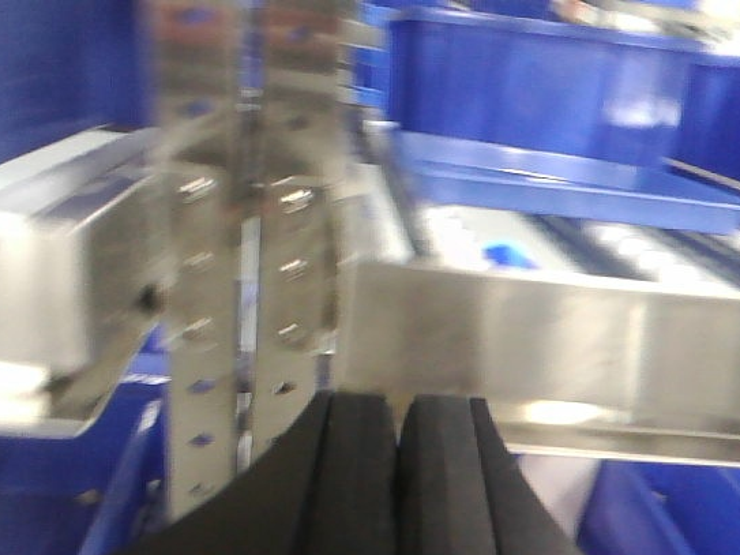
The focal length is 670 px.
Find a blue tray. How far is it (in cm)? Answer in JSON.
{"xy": [538, 85], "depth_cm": 80.9}
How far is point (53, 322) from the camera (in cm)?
29.4
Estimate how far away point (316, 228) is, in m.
0.408
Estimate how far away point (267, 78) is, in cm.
37.7
